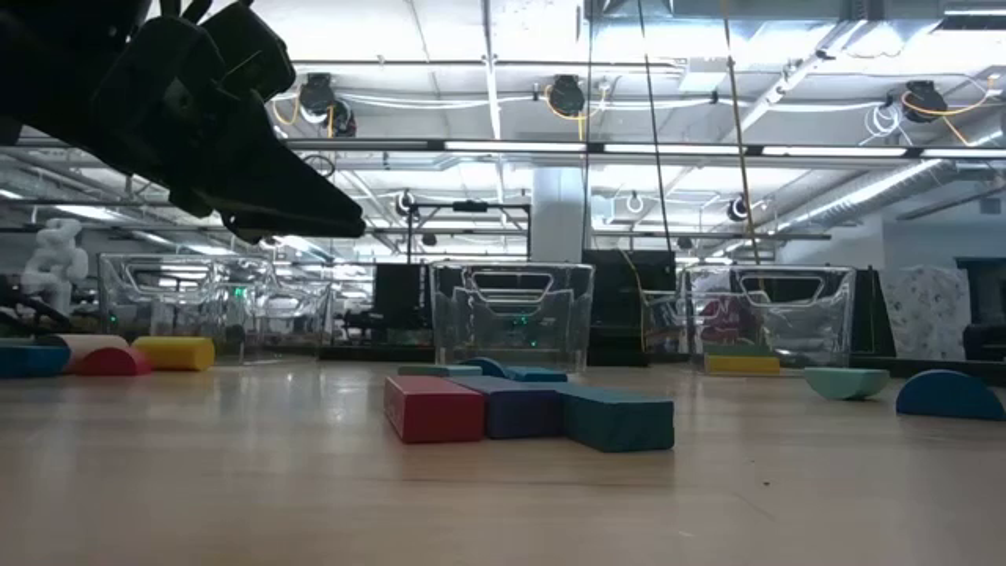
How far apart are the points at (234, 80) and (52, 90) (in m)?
0.083
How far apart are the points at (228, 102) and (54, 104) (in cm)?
9.4
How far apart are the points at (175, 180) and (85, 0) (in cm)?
10.2
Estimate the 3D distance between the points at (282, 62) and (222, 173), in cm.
9.8
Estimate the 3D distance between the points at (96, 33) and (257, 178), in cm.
16.2
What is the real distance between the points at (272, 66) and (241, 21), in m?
0.030
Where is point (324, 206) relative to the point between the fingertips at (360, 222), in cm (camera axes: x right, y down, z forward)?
-1.3, -0.6, -2.5
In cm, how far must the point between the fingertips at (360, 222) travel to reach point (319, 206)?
3.0
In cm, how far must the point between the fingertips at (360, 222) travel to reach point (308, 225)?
3.6
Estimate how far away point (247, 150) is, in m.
0.267
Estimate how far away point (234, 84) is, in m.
0.294
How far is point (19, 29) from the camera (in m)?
0.259
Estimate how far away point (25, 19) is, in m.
0.264
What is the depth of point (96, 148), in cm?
26.8
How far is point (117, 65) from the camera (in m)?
0.200
